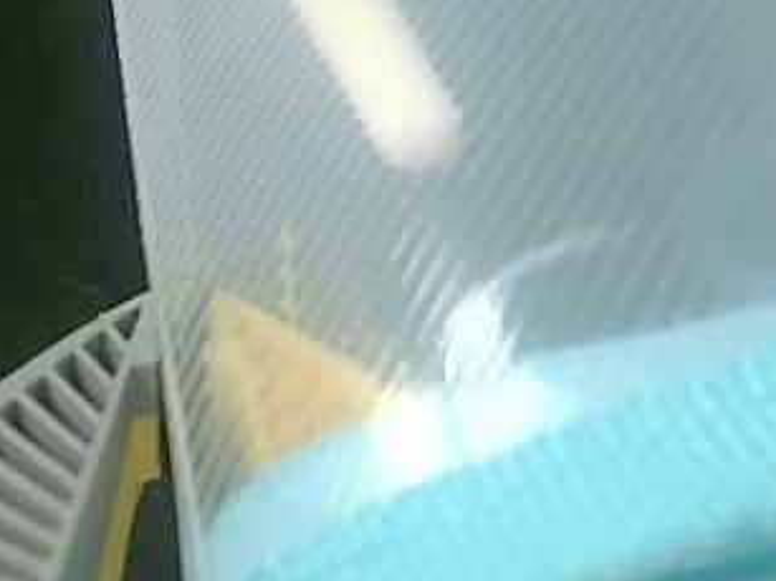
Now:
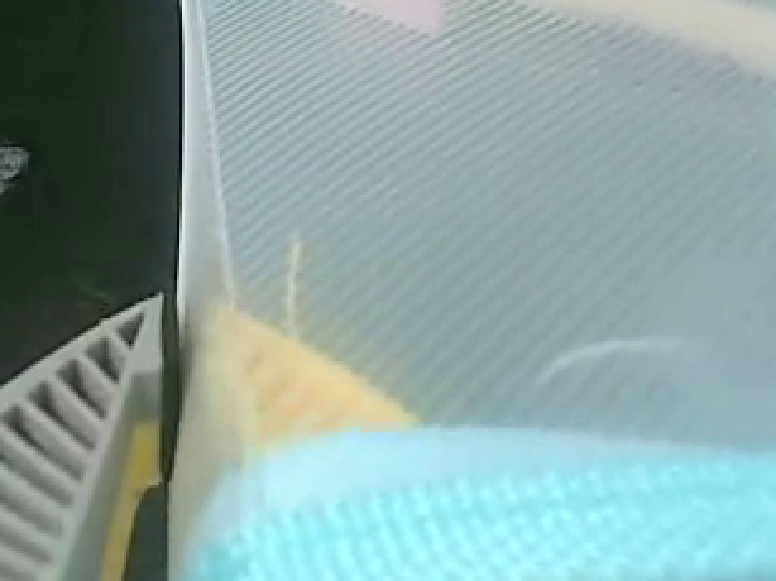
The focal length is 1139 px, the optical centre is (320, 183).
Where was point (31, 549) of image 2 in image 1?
on the gripper
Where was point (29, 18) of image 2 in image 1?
out of view
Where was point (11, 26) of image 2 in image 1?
out of view
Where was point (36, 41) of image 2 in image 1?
out of view
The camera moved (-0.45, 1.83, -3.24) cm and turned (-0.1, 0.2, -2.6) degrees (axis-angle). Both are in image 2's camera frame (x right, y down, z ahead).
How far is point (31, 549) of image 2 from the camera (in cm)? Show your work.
In image 1: it moves with the camera, so can't triangulate
Estimated depth ~ 9.9 cm
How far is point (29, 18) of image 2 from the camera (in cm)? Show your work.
In image 1: out of view, so can't triangulate
Estimated depth ~ 29.9 cm
